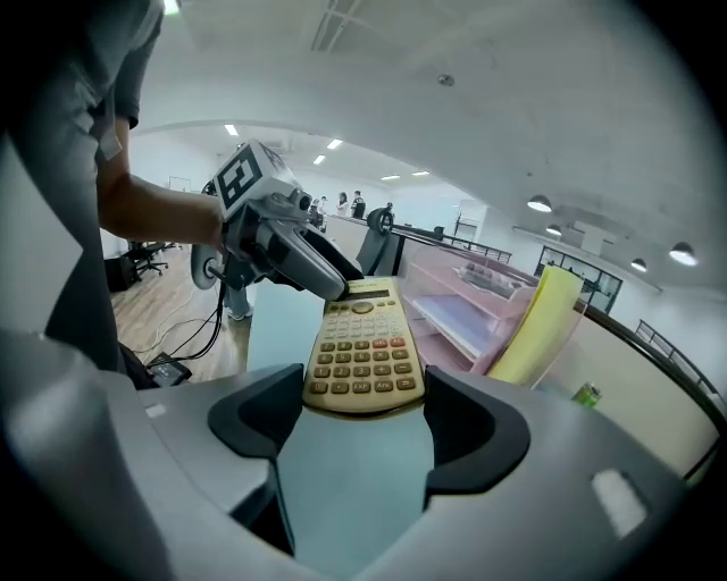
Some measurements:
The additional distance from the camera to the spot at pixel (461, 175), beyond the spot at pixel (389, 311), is 298.1 cm.
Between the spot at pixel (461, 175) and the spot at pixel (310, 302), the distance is 422.0 cm.
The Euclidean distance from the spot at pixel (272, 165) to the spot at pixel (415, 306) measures 34.9 cm.
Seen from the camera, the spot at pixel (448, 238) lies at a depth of 390.4 cm.
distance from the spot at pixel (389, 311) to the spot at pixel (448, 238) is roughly 445.1 cm
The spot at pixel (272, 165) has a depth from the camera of 13.9 cm.
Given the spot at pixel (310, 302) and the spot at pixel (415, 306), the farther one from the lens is the spot at pixel (310, 302).
